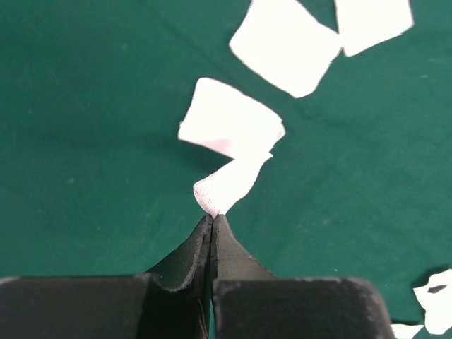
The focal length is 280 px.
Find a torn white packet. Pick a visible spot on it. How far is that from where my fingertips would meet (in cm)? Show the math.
Where the fingertips would meet: pixel (215, 217), depth ≈ 14.8 cm
Torn white packet: pixel (280, 42), depth ≈ 18.7 cm
Forward = object depth - fingertip depth = 18.7 - 14.8 = 3.9 cm
Right of the fingertips ≈ 4.2 cm
Down from the fingertips ≈ -11.3 cm
Total distance = √(forward² + right² + down²) = √(3.9² + 4.2² + (-11.3)²) = 12.7 cm
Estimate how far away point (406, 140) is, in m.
0.240
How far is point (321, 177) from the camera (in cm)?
23.8
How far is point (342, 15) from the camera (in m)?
0.189
